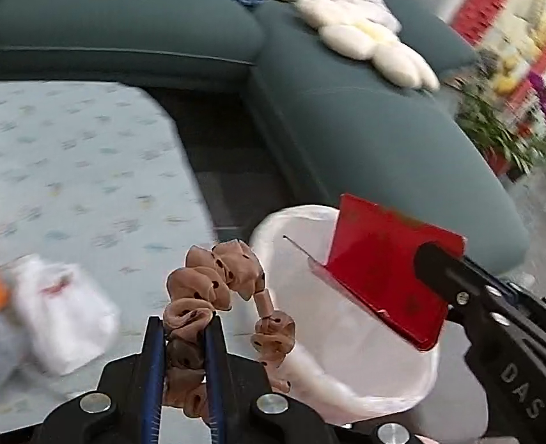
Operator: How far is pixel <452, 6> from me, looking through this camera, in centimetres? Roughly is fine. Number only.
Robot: 155
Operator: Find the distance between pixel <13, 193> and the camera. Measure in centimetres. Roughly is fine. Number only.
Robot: 33
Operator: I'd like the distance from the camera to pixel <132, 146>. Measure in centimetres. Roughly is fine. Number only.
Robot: 44
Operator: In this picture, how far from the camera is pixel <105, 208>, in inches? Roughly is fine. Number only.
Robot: 15
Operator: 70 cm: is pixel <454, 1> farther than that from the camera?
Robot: Yes.
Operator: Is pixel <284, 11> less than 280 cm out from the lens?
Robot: Yes.
